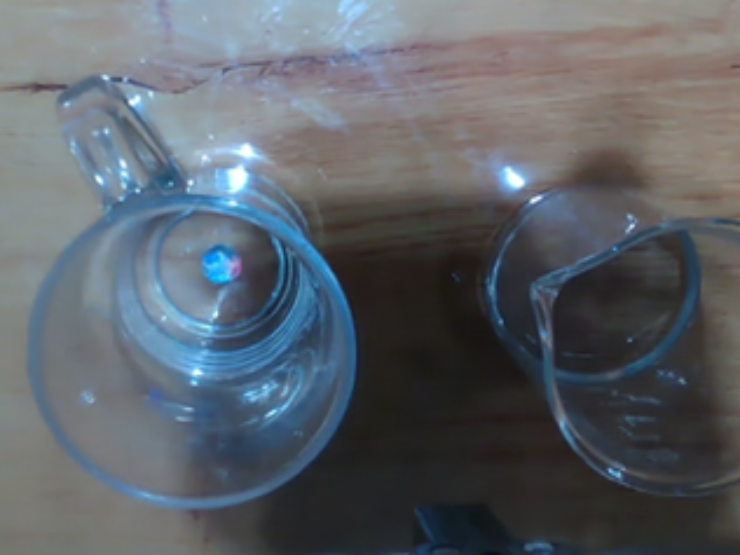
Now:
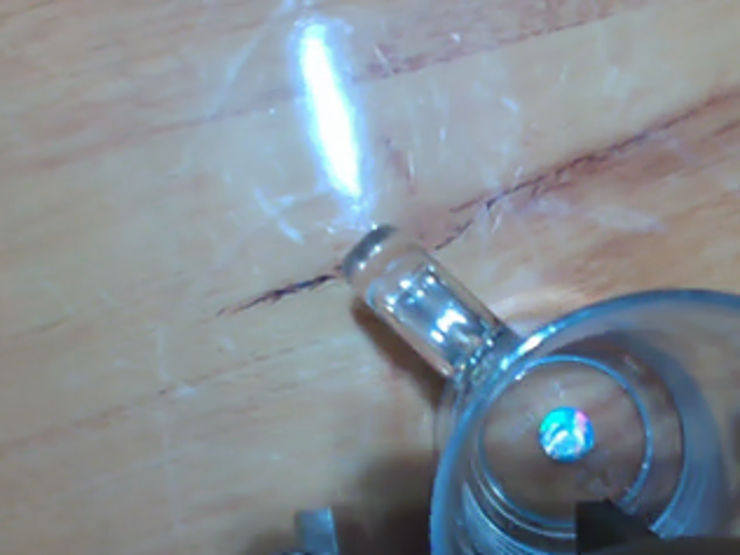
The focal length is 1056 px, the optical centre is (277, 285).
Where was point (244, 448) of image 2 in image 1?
out of view
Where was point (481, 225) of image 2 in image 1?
[213, 85]
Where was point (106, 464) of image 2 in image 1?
out of view
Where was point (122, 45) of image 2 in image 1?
out of view
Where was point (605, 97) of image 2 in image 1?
[338, 14]
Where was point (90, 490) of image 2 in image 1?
out of view
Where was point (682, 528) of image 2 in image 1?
[275, 353]
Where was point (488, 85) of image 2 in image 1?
out of view
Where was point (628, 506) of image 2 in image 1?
[249, 327]
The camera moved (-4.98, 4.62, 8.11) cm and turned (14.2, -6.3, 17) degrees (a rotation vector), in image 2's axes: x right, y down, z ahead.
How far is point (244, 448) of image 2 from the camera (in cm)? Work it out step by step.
Same point in image 1: out of view, so can't triangulate
Depth by eye ≈ 33.5 cm
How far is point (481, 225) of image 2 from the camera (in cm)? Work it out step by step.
Same point in image 1: (213, 85)
Lens distortion: small
Corrected for the turn = (213, 85) rotated by (-14.2, 6.3, -17) degrees = (312, 356)
Shift in x = 312 − 481 = -169 px
Pixels from centre = 312 − 277 = 35 px
Depth = (focal length × move right − pixels from centre × move ahead) ÷ shift = (1056 × (-4.98) − 35 × 8.11) ÷ (-169) = (-5258.88 − 283.85) ÷ (-169) = -5542.73 ÷ (-169) = 32.8 cm
